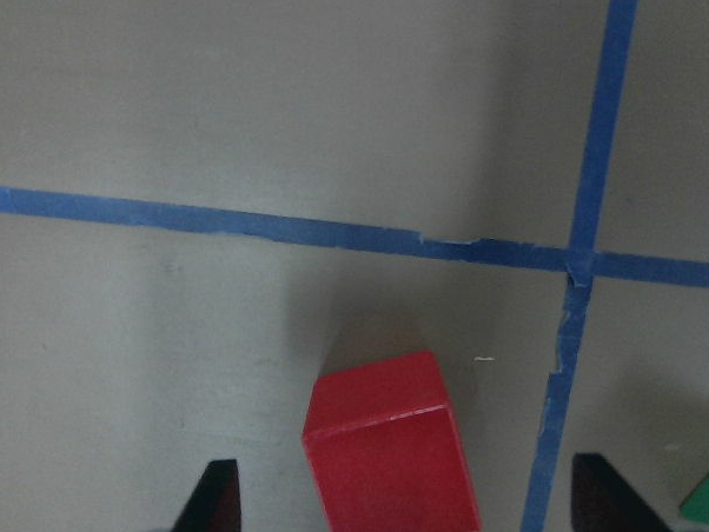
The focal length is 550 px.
### Tell me the distance from the viewpoint to the surface at <151, 148>. In cm, please.
Its depth is about 20.4 cm.

### Tell me the distance from the viewpoint to the surface at <227, 70>. In cm, please.
Its depth is about 19.8 cm.

### Tell me the distance from the viewpoint to the surface at <283, 430>. In cm, please.
Its depth is about 22.4 cm.

### Tell me the distance from the viewpoint to the surface at <259, 71>. In cm, please.
Its depth is about 19.8 cm.

### Tell me the distance from the viewpoint to the surface at <333, 526>. In cm, please.
Its depth is about 17.7 cm.

### Tell me the distance from the viewpoint to the surface at <539, 173>. In cm, please.
Its depth is about 20.2 cm.

### Looking at this photo, what's the depth of the surface at <706, 340>, in cm?
Maybe 21.3 cm.

### need distance the surface at <227, 70> to the surface at <151, 148>
In cm, please.
Best guess: 4.1 cm.

